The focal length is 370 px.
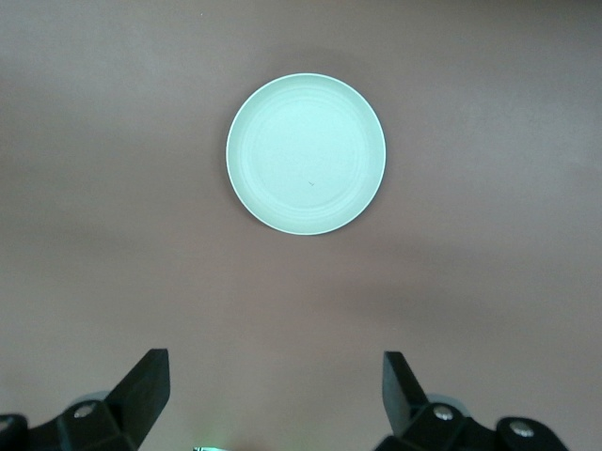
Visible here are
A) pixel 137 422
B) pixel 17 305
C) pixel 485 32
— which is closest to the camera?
pixel 137 422

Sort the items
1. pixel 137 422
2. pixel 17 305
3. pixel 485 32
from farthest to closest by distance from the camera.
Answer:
pixel 17 305
pixel 485 32
pixel 137 422

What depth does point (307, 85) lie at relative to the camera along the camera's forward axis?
0.498m

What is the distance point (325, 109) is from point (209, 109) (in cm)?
16.6

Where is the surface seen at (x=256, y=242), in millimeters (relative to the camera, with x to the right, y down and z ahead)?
(-72, 24, 561)

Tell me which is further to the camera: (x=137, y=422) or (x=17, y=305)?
(x=17, y=305)

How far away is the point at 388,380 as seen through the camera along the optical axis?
0.139 meters

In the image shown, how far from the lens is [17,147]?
52.4 cm

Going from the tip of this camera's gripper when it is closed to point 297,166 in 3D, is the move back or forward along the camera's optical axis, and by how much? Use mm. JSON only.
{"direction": "forward", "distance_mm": 365}

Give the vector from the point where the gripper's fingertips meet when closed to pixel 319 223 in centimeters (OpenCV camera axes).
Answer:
(3.4, -6.5, 37.9)

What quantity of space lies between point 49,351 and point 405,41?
0.737 metres

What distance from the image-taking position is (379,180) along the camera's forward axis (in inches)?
20.59

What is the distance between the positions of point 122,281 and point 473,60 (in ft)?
2.028

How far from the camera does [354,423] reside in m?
0.633

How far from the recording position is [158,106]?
0.515 meters

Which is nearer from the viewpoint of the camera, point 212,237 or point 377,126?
point 377,126

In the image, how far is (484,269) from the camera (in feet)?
1.879

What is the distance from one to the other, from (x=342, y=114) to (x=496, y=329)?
42.8cm

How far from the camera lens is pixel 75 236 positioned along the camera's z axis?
55.6cm

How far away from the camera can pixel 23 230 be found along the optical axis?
552 mm

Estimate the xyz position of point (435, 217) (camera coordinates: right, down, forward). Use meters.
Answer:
(0.201, -0.014, 0.555)

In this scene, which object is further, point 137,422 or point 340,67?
point 340,67

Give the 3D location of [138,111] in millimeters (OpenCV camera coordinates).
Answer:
(-235, -165, 516)

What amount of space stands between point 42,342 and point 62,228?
20.3 cm

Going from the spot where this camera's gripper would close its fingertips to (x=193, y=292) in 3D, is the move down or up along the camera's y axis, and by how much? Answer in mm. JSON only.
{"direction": "down", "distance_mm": 45}

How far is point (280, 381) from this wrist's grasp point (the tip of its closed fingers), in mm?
495

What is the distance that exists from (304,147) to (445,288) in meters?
0.315
